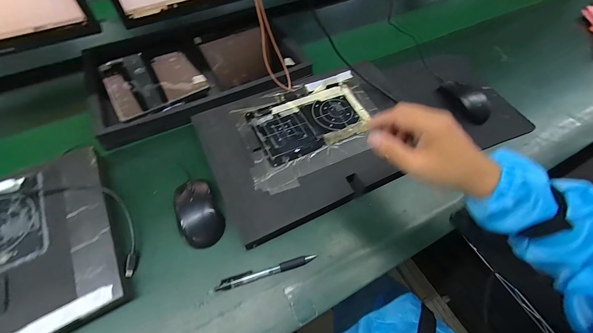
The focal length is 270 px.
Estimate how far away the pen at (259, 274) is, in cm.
37.7
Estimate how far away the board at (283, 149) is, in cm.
48.9
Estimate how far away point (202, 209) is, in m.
0.391
